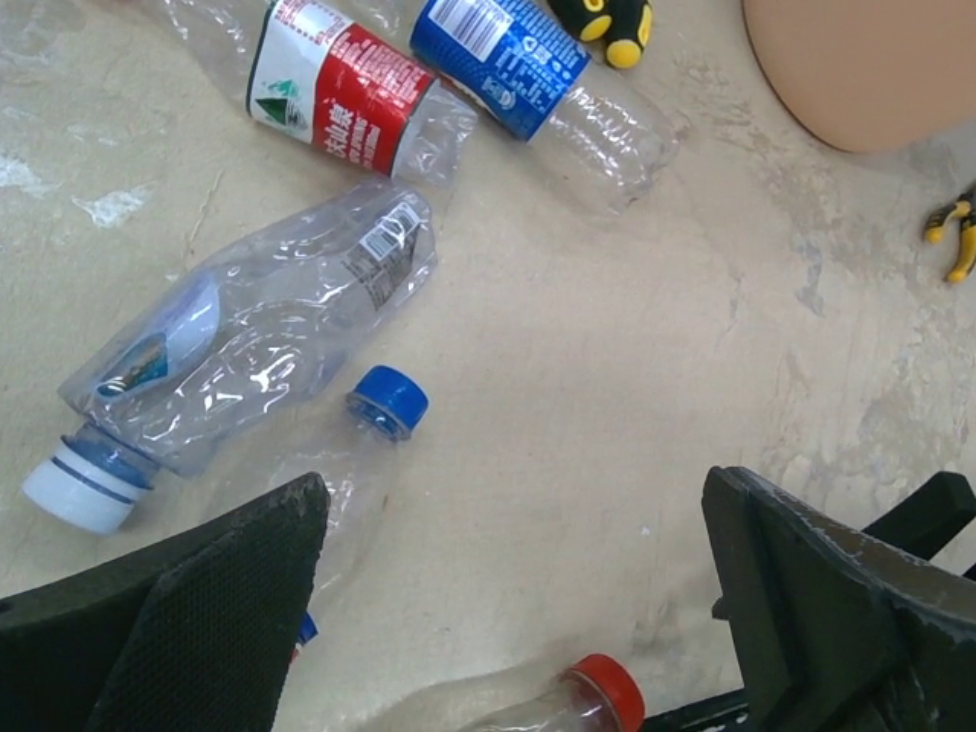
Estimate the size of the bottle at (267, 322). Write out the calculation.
Actual span ≈ 17.6 cm
Edge pixels: (23, 488), (429, 214)
Apparent span = sqrt((429 - 23)^2 + (488 - 214)^2) = 490 px
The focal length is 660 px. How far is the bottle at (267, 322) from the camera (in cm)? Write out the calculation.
Distance from the camera = focal length * actual span / apparent span = 660 * 17.6 / 490 = 23.7 cm
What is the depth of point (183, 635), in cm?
8.6
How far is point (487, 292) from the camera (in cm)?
34.4
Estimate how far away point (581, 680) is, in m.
0.304
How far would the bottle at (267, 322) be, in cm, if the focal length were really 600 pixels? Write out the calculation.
Distance from the camera = focal length * actual span / apparent span = 600 * 17.6 / 490 = 21.6 cm
